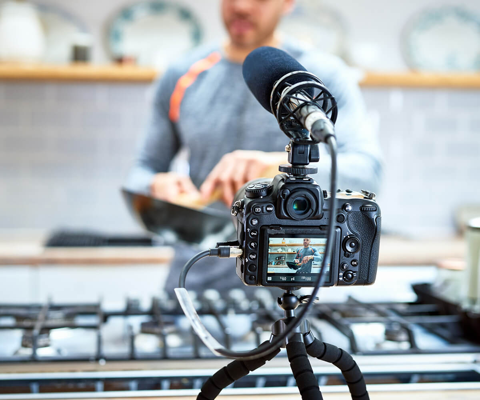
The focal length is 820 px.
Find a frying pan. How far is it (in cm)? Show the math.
Position in the image: (179, 220)
Endpoints: (127, 206), (234, 234)
Size in the image = √((234 - 127)² + (234 - 206)²) = 111 px
Actual size ≈ 22.7 cm
Distance = focal length · actual size / size in the image = 820 · 22.7 / 111 = 167.7 cm
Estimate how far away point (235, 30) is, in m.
2.268
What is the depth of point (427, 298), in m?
1.866
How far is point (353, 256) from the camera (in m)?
1.069
